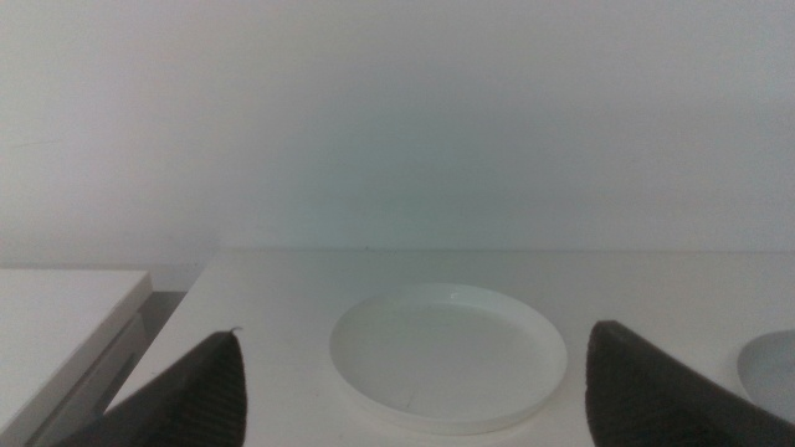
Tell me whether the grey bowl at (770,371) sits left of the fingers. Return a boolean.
False
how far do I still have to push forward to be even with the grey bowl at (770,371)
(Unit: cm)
27.1 centimeters.
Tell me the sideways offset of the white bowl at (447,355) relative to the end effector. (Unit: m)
Right 0.038 meters.
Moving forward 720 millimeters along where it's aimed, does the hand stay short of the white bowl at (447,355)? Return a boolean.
False
